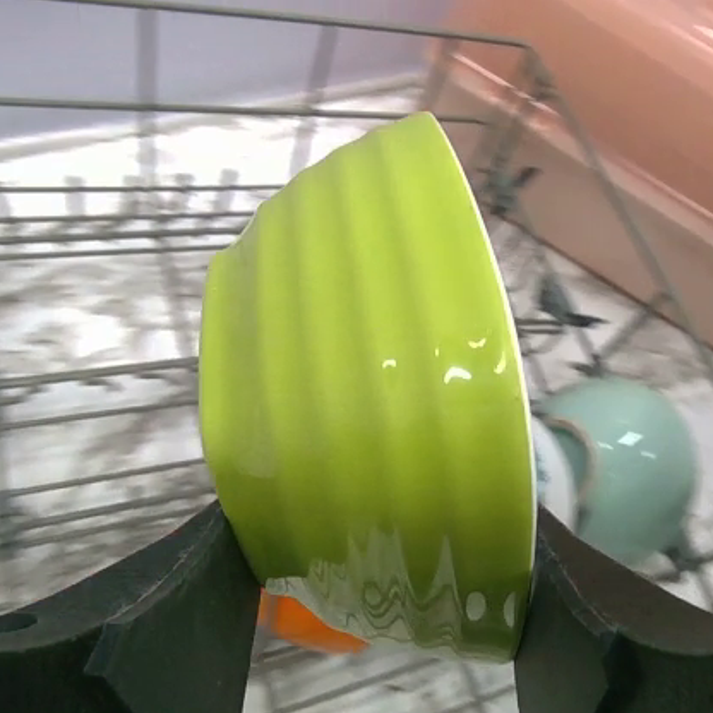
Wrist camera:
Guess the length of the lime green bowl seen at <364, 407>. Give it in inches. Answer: 3.5 inches
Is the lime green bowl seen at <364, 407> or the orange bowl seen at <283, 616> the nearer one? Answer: The lime green bowl
